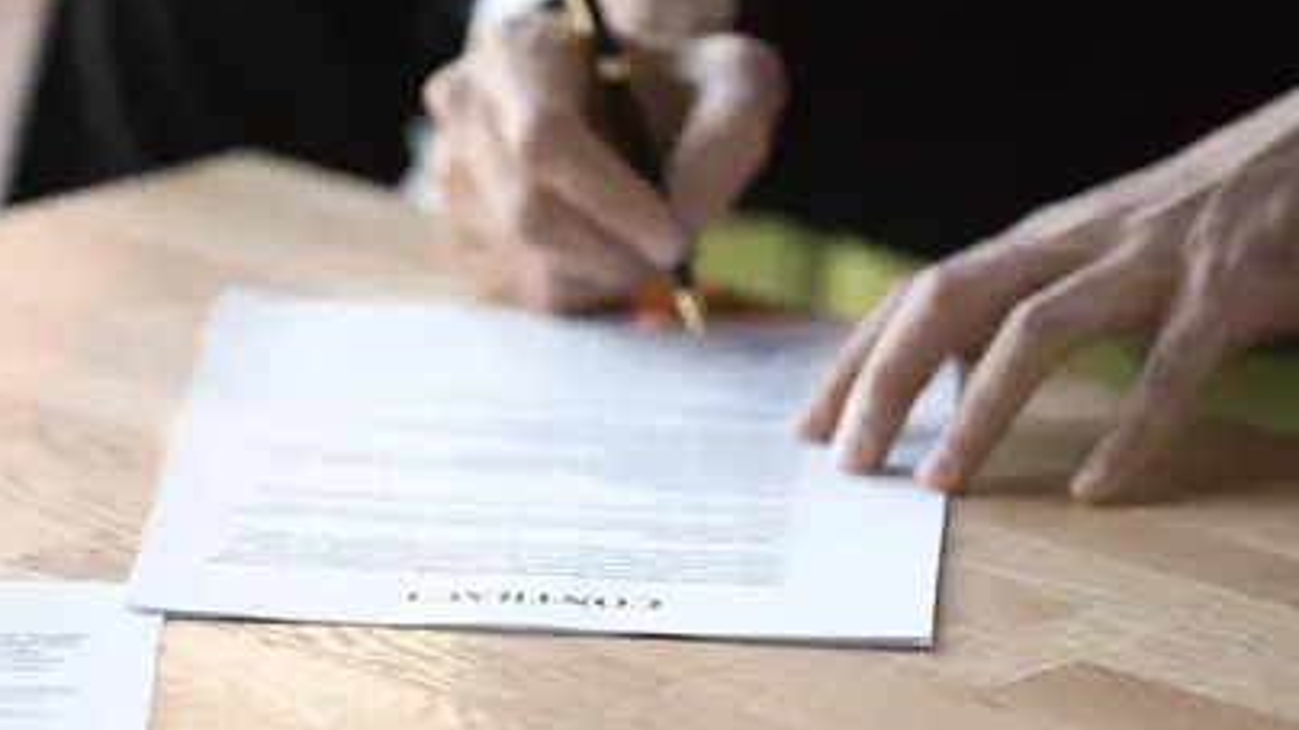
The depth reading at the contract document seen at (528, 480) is 1.149 meters.
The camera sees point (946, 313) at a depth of 1.188 meters.
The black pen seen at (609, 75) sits 1.307 meters from the camera.
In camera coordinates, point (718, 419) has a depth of 1.200 meters.
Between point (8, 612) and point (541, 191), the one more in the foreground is point (8, 612).
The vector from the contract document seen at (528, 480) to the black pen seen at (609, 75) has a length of 0.200 meters.
